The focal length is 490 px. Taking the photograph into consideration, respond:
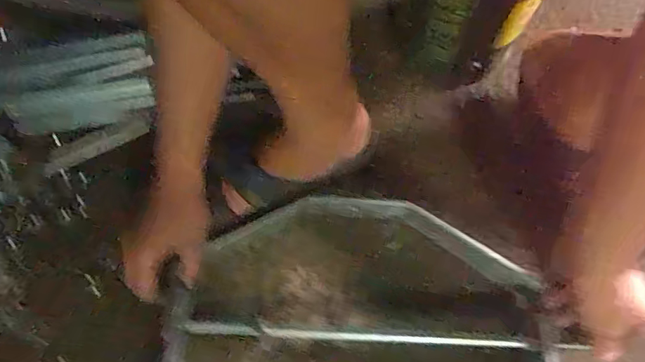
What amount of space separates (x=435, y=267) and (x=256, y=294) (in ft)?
0.667

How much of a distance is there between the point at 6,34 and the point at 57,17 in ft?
0.211

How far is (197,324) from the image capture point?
502 millimetres

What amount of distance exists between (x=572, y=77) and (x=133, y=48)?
52.5cm

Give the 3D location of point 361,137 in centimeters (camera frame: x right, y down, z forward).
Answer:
(4.5, -5.1, 57.9)

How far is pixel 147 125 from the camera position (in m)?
0.642

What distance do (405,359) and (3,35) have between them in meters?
0.543

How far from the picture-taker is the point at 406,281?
55.9cm

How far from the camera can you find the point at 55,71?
1.789 feet

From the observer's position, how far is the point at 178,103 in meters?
0.448

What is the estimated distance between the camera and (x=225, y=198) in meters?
0.522

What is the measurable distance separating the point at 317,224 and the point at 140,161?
0.258 metres

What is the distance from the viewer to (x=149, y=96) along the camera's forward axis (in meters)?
0.641

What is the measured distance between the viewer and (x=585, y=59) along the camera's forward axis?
1.812 ft

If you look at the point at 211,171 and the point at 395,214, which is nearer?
the point at 211,171

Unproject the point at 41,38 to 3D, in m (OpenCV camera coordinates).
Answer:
(-0.312, -0.159, 0.529)

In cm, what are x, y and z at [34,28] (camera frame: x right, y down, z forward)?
(-31.6, -16.7, 52.2)

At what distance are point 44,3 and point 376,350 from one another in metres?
0.525

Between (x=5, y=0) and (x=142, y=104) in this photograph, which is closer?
(x=5, y=0)

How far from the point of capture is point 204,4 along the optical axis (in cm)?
31.8

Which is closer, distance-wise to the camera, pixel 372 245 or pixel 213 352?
pixel 213 352
